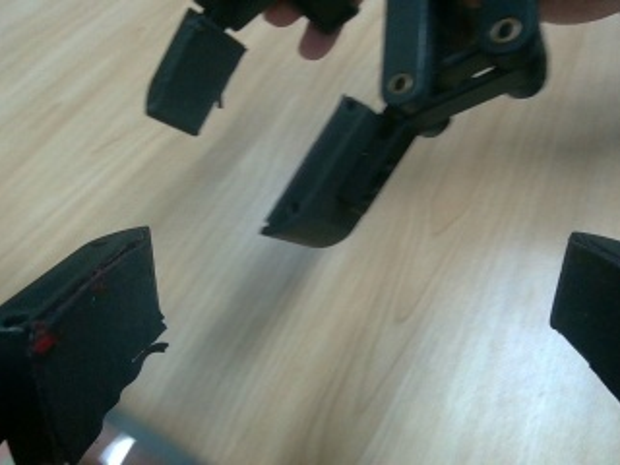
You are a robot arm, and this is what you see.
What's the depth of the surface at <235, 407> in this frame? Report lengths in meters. 0.20 meters
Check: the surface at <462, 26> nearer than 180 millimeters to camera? yes
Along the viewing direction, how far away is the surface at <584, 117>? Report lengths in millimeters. 293 millimeters
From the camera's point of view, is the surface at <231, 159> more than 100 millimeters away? yes
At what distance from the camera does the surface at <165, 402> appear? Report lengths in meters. 0.20 meters
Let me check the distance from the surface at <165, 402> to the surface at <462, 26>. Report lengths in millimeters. 198 millimeters
